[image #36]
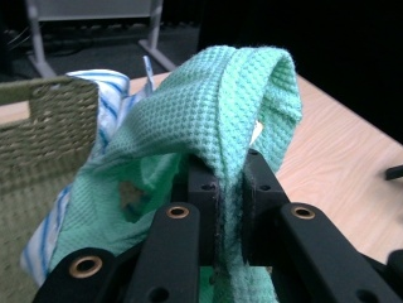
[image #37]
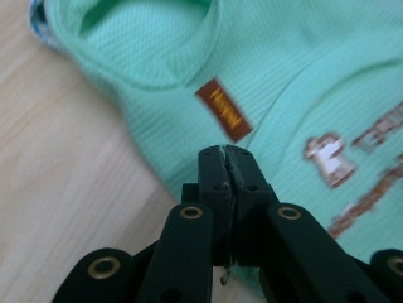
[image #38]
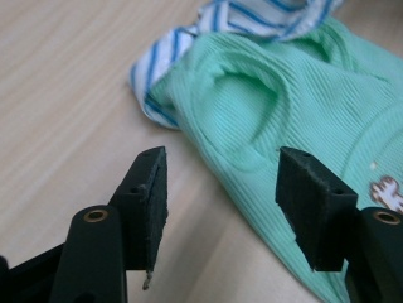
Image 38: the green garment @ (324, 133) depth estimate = 162 mm
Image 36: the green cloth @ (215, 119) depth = 88 mm
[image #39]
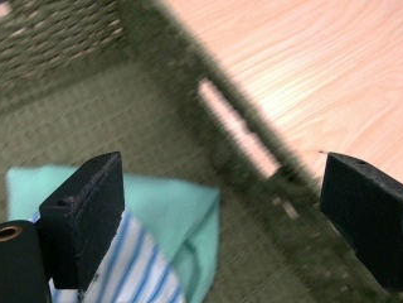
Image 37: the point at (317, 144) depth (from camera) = 111 mm
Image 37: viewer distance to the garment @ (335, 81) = 117 mm
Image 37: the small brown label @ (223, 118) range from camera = 104 mm
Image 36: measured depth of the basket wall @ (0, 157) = 300 mm
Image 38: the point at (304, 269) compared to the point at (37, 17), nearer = The point at (304, 269)
